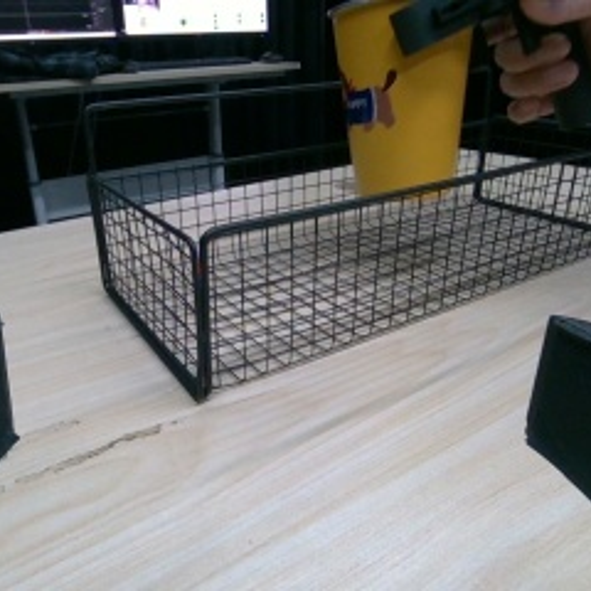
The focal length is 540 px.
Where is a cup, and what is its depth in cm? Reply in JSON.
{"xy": [405, 92], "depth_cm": 30.3}
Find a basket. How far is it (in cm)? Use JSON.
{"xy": [267, 267], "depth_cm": 37.5}
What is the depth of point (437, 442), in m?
0.205
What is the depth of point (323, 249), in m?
0.404
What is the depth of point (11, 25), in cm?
169.2
